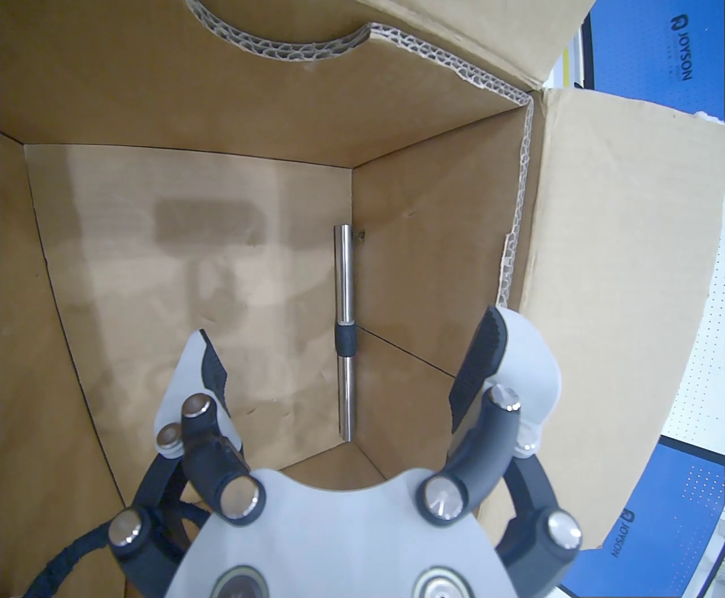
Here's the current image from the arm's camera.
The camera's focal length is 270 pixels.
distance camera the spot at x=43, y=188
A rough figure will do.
around 18 cm
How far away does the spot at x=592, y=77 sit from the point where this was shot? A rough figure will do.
around 155 cm
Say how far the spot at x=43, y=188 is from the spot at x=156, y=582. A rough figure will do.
around 25 cm
